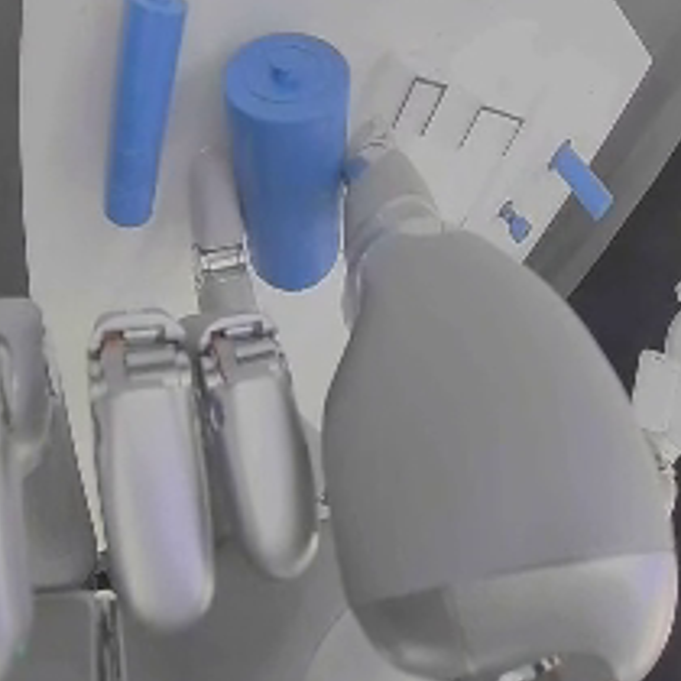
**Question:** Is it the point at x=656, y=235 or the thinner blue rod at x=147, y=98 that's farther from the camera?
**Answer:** The point at x=656, y=235.

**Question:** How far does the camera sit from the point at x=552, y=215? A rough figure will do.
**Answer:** About 354 millimetres.

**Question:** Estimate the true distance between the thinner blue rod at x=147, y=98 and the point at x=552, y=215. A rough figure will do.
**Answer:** About 358 millimetres.

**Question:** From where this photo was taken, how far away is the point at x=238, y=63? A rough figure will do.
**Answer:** About 98 millimetres.

